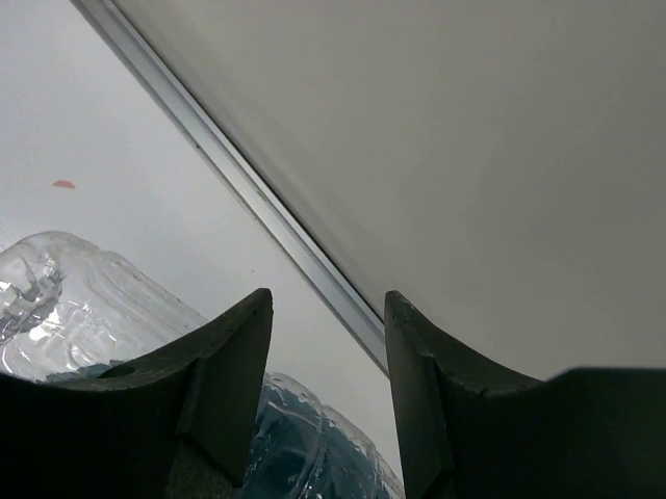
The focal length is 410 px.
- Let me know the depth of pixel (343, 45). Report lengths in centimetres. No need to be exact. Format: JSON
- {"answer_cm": 34}
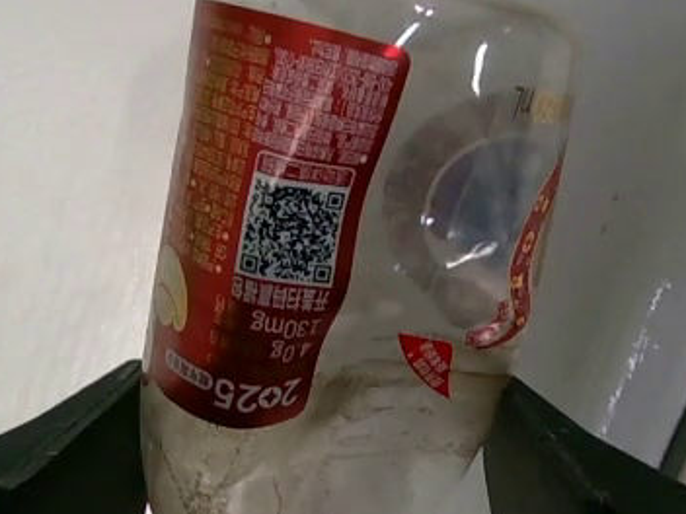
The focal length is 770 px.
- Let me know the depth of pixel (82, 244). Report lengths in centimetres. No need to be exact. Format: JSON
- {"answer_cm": 18}
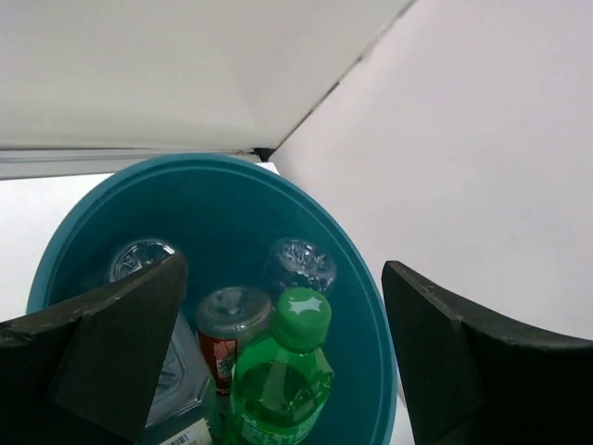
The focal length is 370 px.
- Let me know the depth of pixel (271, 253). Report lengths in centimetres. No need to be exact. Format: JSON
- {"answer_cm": 30}
